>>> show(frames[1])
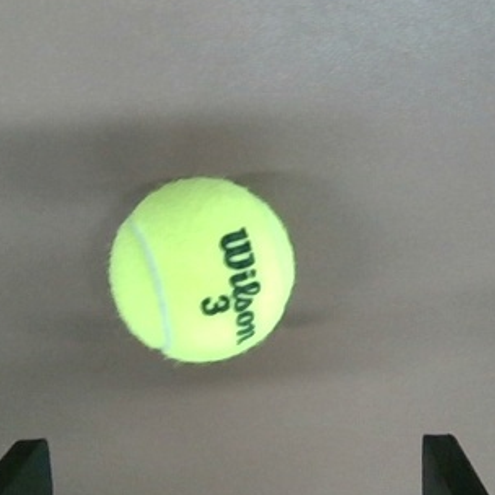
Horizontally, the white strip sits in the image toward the left.
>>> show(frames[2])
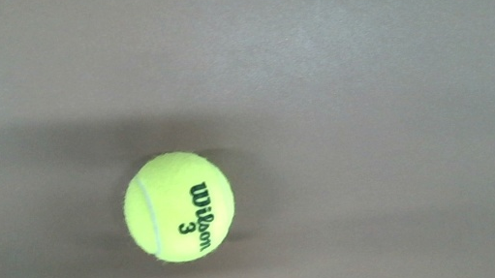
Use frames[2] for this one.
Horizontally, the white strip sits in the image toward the left.
